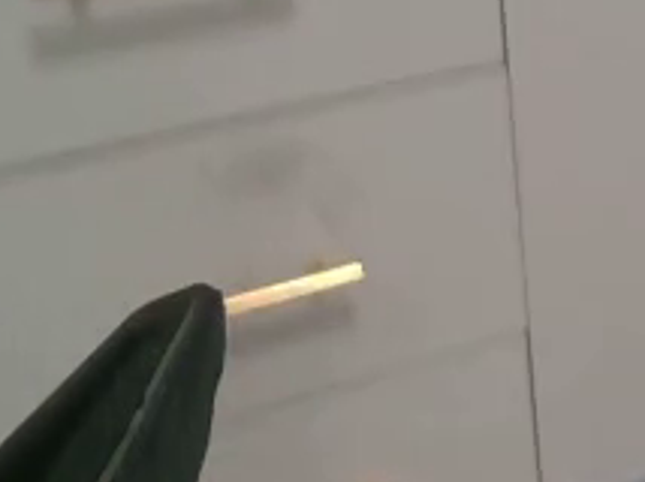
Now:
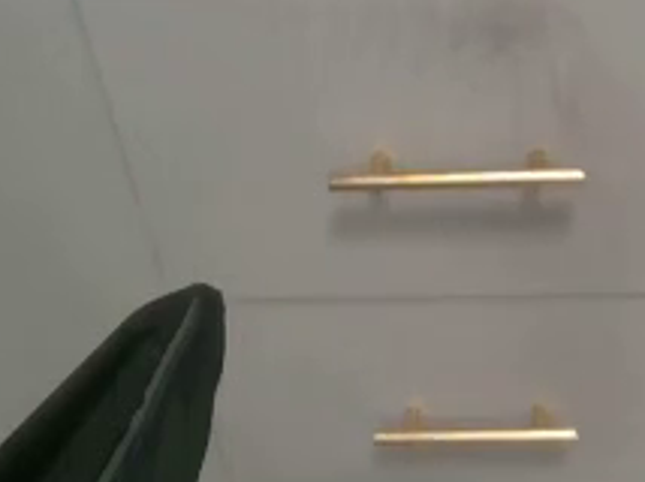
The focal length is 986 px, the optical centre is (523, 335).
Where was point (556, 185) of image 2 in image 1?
[336, 286]
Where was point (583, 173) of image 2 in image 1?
[359, 265]
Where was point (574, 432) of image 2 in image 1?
out of view
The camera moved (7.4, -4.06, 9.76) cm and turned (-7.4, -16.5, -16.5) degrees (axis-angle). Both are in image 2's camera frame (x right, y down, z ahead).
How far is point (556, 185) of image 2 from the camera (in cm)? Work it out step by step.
Match in image 1: (336, 286)
Lens distortion: small
Without the rotation = (336, 286) rotated by (7.4, 16.5, 16.5) degrees = (659, 148)
Shift in x = 659 - 556 = 103 px
Pixels from centre = 659 - 523 = 136 px
Depth = (focal length × move right - pixels from centre × move ahead) / shift = (986 × 7.4 - 136 × 9.76) / 103 = (7296.4 - 1327.36) / 103 = 5969.04 / 103 = 58.0 cm
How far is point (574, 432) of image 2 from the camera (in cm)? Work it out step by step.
Match in image 1: out of view, so can't triangulate
Depth ≈ 74.0 cm
